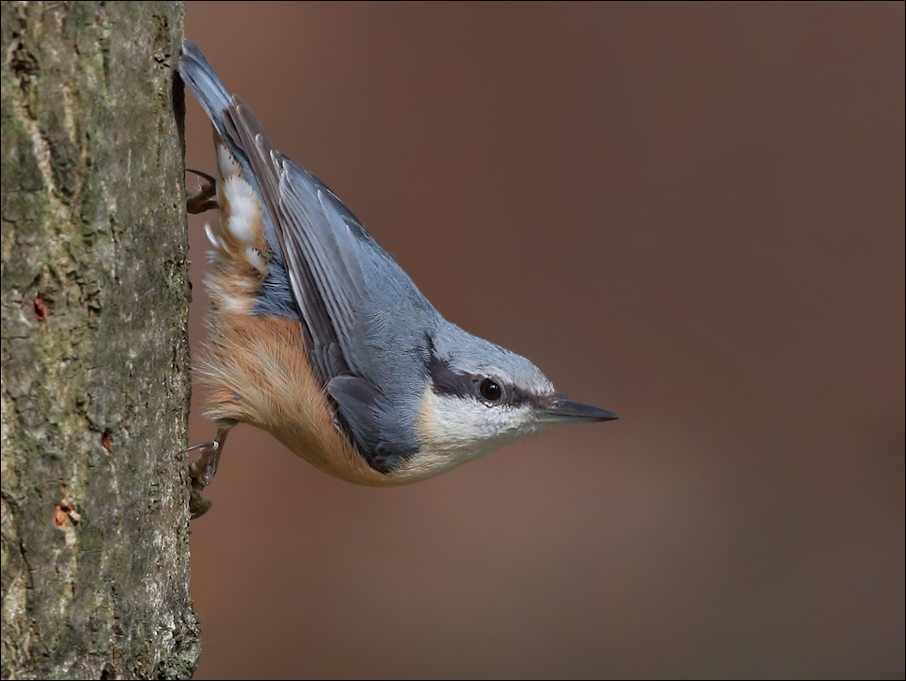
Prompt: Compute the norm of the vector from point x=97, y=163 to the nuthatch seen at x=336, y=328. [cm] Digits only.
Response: 8.5

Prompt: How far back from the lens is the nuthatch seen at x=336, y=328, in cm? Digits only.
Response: 28.8

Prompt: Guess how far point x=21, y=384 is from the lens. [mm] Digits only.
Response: 210

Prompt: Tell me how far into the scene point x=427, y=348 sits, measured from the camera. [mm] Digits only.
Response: 300

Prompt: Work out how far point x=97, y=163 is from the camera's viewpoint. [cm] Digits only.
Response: 21.3

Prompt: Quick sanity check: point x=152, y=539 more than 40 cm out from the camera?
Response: No

